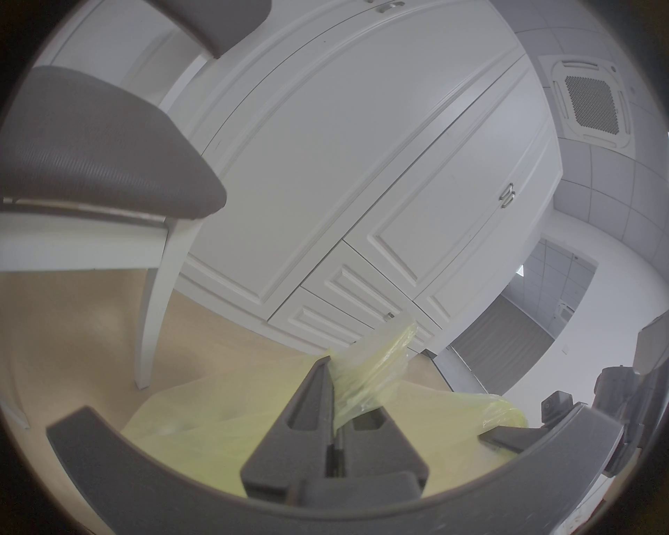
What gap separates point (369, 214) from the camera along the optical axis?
46.3cm

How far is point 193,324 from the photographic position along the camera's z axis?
430mm

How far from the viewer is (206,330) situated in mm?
450

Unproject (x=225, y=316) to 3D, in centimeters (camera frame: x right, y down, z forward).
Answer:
(-36.0, 15.9, 53.0)

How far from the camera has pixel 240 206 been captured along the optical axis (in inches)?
15.19

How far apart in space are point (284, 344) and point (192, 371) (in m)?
0.35

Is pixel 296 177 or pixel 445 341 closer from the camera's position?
pixel 296 177

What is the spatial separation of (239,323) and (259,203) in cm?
40.1

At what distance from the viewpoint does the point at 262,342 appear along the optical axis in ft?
1.91

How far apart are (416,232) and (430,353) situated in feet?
7.42

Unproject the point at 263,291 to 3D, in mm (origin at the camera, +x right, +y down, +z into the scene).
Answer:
(-207, 68, 508)

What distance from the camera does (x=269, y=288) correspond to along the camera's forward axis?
0.51 metres

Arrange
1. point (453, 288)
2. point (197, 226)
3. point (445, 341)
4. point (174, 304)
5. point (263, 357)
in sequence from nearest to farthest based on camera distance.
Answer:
point (197, 226)
point (174, 304)
point (263, 357)
point (453, 288)
point (445, 341)

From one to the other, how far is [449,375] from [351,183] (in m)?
2.97

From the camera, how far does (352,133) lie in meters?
0.36

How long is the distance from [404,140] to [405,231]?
25.4 centimetres

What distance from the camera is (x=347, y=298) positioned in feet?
1.91

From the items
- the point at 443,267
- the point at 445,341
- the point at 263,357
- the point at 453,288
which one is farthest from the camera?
the point at 445,341

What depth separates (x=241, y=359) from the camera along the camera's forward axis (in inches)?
18.41

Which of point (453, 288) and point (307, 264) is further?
point (453, 288)

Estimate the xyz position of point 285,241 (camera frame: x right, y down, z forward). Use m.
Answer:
(-0.124, -0.068, 0.452)

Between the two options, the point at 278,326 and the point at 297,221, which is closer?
the point at 297,221

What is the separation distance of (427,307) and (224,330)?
2.534 ft
